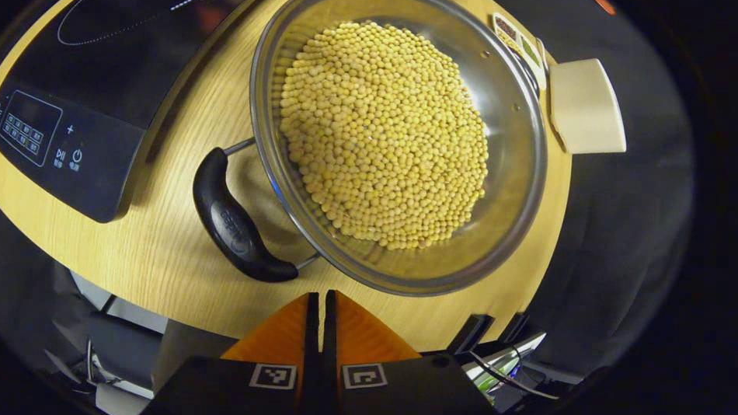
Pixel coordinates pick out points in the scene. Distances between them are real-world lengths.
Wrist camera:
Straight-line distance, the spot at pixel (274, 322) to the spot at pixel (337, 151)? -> 13.0 centimetres
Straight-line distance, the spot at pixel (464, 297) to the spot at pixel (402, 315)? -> 9.3 centimetres
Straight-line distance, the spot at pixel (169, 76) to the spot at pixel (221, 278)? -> 16.0 centimetres
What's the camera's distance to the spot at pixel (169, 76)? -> 8.3 centimetres
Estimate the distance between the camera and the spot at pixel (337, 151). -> 16.8 centimetres
